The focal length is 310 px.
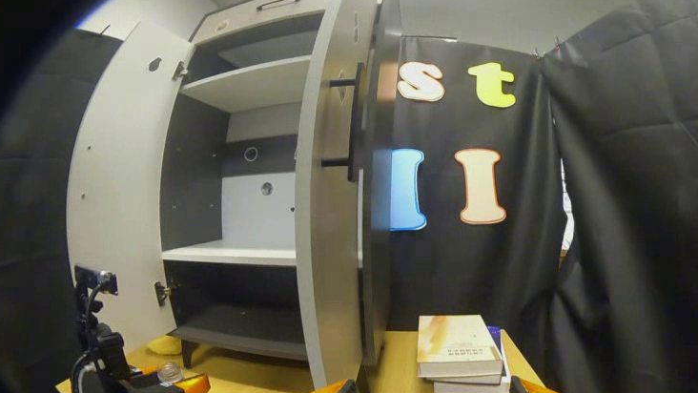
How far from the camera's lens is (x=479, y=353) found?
49.5 centimetres

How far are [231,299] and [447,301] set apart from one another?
2.311 feet

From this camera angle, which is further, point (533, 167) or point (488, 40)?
point (488, 40)

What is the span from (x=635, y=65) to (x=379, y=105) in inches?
29.92

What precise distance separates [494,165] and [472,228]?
10.60 inches

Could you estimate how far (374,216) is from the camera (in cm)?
52.2

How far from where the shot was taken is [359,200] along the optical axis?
0.49 metres

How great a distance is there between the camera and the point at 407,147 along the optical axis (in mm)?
995

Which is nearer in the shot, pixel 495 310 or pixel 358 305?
pixel 358 305

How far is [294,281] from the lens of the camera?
83.1 cm

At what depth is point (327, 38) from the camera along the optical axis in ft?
0.94

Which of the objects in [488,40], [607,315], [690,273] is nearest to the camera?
[690,273]

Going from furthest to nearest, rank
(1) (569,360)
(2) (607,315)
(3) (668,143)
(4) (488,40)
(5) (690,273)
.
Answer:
(4) (488,40) → (1) (569,360) → (2) (607,315) → (3) (668,143) → (5) (690,273)

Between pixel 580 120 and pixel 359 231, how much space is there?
0.86 meters

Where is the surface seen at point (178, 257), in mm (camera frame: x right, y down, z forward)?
(-403, 127, 611)

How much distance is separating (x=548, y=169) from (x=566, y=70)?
0.48 m

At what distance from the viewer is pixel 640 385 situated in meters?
0.32

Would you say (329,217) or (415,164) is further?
(415,164)

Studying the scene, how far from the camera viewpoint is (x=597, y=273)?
63.0 centimetres

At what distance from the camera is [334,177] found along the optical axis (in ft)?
1.16

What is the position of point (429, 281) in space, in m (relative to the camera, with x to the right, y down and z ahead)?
(0.254, 0.308, 0.909)

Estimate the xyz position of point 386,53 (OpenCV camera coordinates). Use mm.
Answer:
(54, -339, 567)

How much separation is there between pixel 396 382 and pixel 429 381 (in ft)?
0.25
